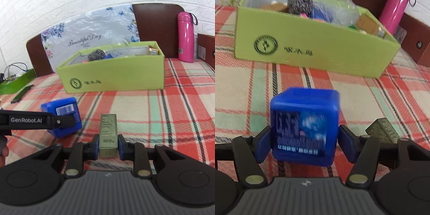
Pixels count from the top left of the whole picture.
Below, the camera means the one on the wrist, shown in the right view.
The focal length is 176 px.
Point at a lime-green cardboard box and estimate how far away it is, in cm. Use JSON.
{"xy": [308, 48], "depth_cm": 26.4}
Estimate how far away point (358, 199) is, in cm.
4.9
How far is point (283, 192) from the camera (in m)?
0.054
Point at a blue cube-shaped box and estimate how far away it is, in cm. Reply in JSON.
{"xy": [305, 126], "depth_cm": 12.4}
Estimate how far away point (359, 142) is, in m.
0.105
